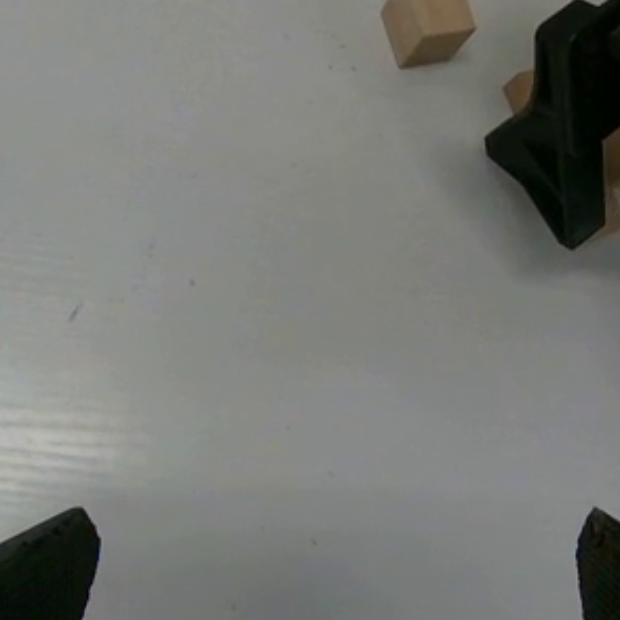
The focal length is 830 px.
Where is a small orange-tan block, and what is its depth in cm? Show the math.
Pixel: (429, 15)
Opposite edges: (386, 31), (468, 5)
Apparent span = √((468 − 386)² + (31 − 5)²) = 86 px
Real span ≈ 4.0 cm
Distance from the camera = focal length × real span / apparent span = 830 × 4.0 / 86 = 38.6 cm
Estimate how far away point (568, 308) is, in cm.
42.0
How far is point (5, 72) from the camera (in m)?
0.34
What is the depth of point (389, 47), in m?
0.40
